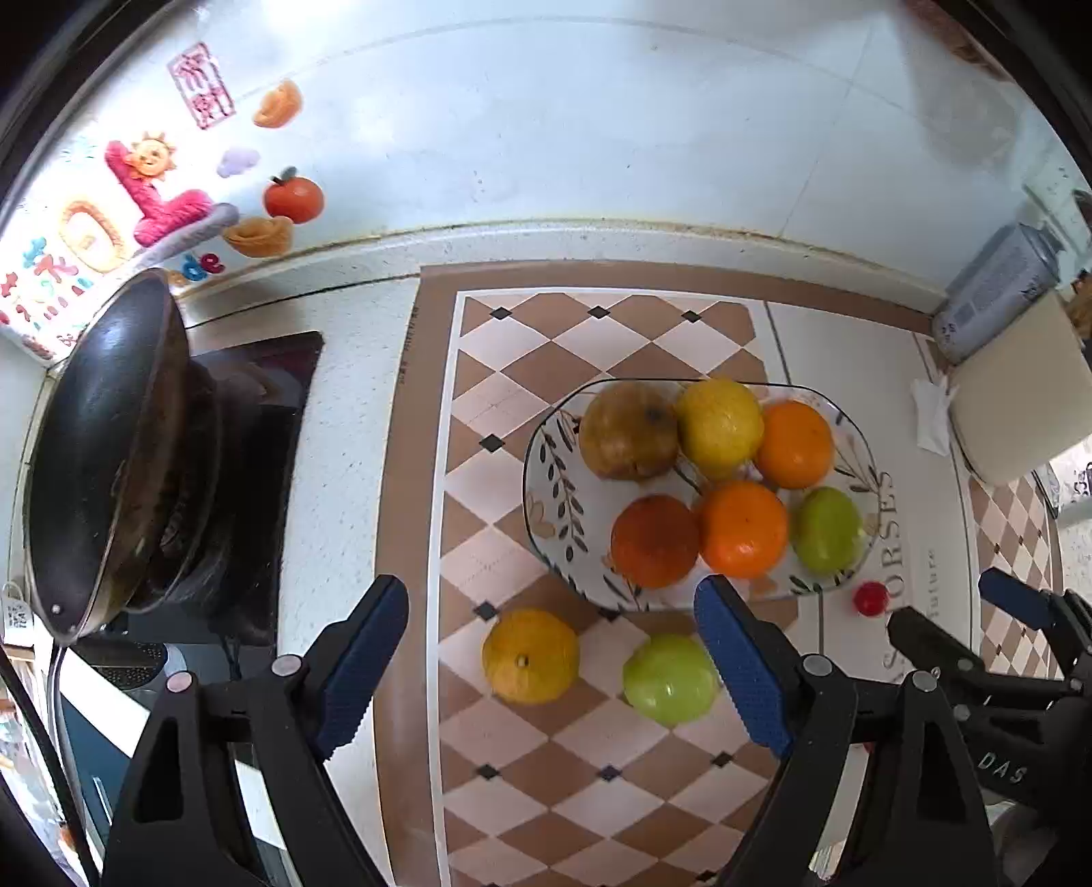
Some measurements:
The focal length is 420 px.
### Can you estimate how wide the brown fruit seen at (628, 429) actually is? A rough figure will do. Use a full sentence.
A gripper closing on the brown fruit seen at (628, 429) needs an opening of about 6 cm.

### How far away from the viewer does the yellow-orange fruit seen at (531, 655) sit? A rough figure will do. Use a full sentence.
The yellow-orange fruit seen at (531, 655) lies at roughly 21 cm from the camera.

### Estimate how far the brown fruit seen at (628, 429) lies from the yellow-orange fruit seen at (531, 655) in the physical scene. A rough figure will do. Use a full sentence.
The straight-line distance between the yellow-orange fruit seen at (531, 655) and the brown fruit seen at (628, 429) is 14 cm.

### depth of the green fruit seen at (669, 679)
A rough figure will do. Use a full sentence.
Relative to the camera, the green fruit seen at (669, 679) sits at a depth of 21 cm.

